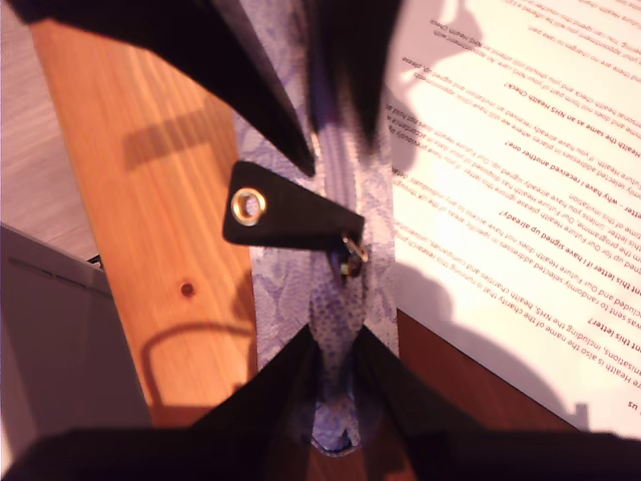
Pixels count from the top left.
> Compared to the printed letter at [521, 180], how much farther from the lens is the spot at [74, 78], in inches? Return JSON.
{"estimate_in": 1.6}
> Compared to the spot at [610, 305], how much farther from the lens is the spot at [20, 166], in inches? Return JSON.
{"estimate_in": 37.4}
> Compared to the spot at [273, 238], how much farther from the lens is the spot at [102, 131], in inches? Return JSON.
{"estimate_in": 5.2}
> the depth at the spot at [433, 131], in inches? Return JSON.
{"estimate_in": 8.5}
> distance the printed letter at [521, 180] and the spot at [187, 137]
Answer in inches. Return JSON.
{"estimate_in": 6.4}
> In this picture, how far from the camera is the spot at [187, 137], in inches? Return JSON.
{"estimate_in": 9.1}
